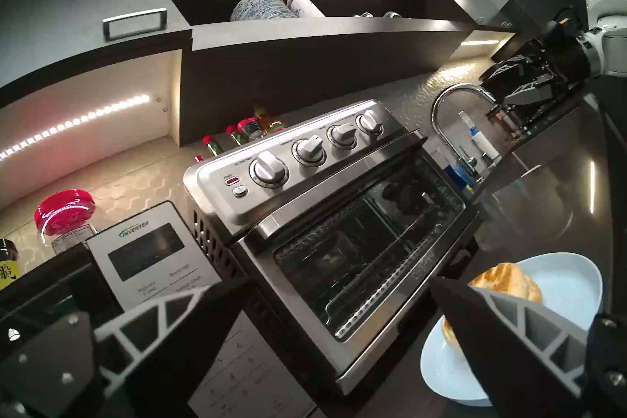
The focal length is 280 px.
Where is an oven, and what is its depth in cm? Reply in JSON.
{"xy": [342, 248], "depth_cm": 35.8}
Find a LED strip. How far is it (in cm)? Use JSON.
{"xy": [140, 99], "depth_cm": 53.3}
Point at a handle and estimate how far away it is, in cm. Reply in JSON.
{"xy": [163, 11], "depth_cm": 40.2}
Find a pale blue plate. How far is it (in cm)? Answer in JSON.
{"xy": [568, 280], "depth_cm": 23.2}
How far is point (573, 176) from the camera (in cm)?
45.6
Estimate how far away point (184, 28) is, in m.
0.436
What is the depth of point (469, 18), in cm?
137.1
